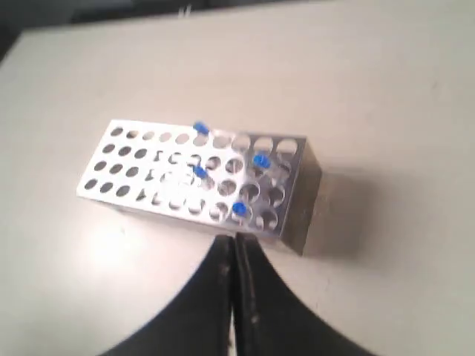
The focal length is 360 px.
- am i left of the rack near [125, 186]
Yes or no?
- no
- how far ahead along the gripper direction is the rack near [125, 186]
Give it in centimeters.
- around 30cm
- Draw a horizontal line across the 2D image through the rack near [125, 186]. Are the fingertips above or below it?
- below
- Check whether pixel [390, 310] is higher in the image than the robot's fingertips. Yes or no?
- no
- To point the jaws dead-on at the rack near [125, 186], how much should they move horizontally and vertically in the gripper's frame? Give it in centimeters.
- left 13cm; down 11cm
